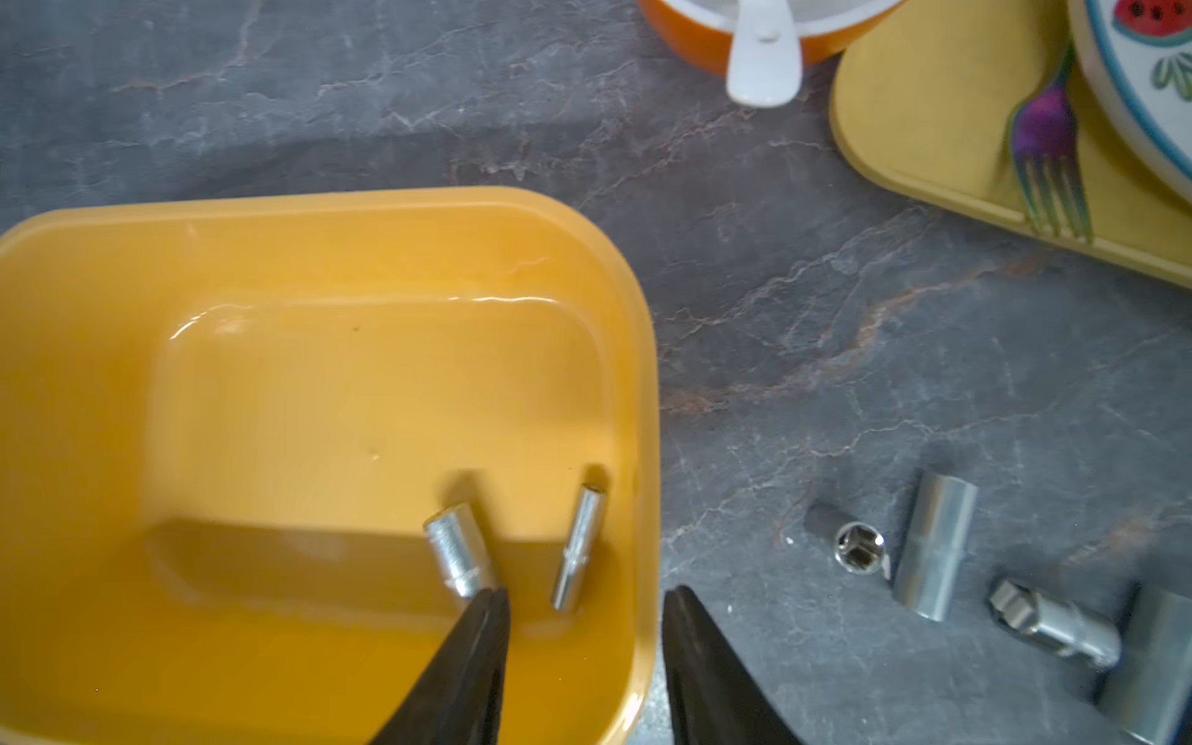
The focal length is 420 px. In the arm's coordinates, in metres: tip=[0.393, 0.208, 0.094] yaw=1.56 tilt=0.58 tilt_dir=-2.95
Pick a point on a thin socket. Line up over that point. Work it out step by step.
Thin socket: at (579, 549)
Where the gripper would land: (610, 523)
Offset right in the image ≈ -0.012 m
Offset up in the image ≈ -0.008 m
Image right, in the arm's axes = (cos(yaw), sin(yaw)) = (cos(1.56), sin(1.56)) = (0.011, 1.000)
Image up, in the arm's axes = (-sin(yaw), cos(yaw)) = (-1.000, 0.011)
Move = offset right × image right + offset up × image up = -0.012 × (0.011, 1.000) + (-0.008) × (-1.000, 0.011) = (0.008, -0.012) m
Goal = tip + move = (0.393, 0.208) + (0.008, -0.012) = (0.401, 0.196) m
Length of the move = √(0.008² + (-0.012)²) = 0.014 m
Lined up to begin with (within 0.02 m)? 0.014 < 0.02, so yes
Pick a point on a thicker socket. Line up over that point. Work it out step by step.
Thicker socket: at (459, 559)
Where the gripper would land: (610, 523)
Offset right in the image ≈ -0.058 m
Offset up in the image ≈ -0.011 m
Image right, in the arm's axes = (cos(yaw), sin(yaw)) = (cos(1.56), sin(1.56)) = (0.011, 1.000)
Image up, in the arm's axes = (-sin(yaw), cos(yaw)) = (-1.000, 0.011)
Move = offset right × image right + offset up × image up = -0.058 × (0.011, 1.000) + (-0.011) × (-1.000, 0.011) = (0.010, -0.058) m
Goal = tip + move = (0.393, 0.208) + (0.010, -0.058) = (0.403, 0.150) m
Length of the move = √(0.010² + (-0.058)²) = 0.059 m
Lined up to begin with (within 0.02 m)? 0.059 ≥ 0.02, so no
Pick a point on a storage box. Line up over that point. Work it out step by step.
Storage box: at (322, 387)
Where the gripper would land: (610, 523)
Offset right in the image ≈ -0.133 m
Offset up in the image ≈ 0.053 m
Image right, in the arm's axes = (cos(yaw), sin(yaw)) = (cos(1.56), sin(1.56)) = (0.011, 1.000)
Image up, in the arm's axes = (-sin(yaw), cos(yaw)) = (-1.000, 0.011)
Move = offset right × image right + offset up × image up = -0.133 × (0.011, 1.000) + 0.053 × (-1.000, 0.011) = (-0.054, -0.132) m
Goal = tip + move = (0.393, 0.208) + (-0.054, -0.132) = (0.339, 0.076) m
Length of the move = √((-0.054)² + (-0.132)²) = 0.143 m
Lined up to begin with (within 0.02 m)? 0.143 ≥ 0.02, so no
